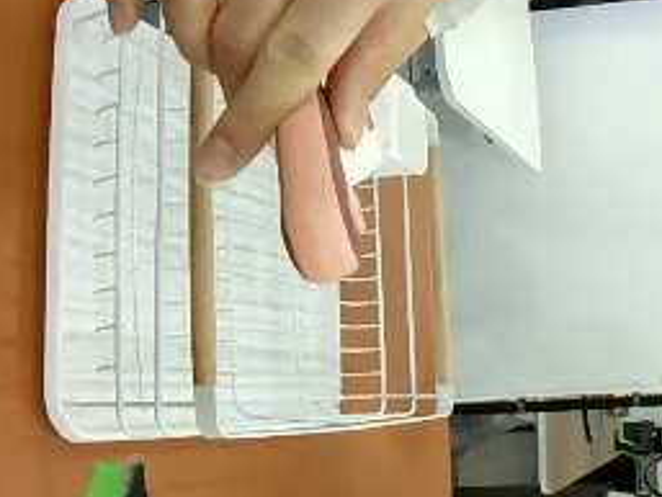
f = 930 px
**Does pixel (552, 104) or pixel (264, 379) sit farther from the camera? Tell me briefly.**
Seen from the camera, of pixel (552, 104) and pixel (264, 379) the further one is pixel (552, 104).

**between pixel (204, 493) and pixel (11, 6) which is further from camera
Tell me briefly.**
Comparing pixel (11, 6) and pixel (204, 493), the more distant object is pixel (204, 493).

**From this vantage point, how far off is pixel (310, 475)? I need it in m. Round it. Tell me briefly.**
Seen from the camera, pixel (310, 475) lies at a depth of 0.90m.

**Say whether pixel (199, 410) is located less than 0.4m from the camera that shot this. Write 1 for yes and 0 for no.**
0

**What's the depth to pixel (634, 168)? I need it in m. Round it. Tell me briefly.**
The z-distance from the camera to pixel (634, 168) is 1.78m.

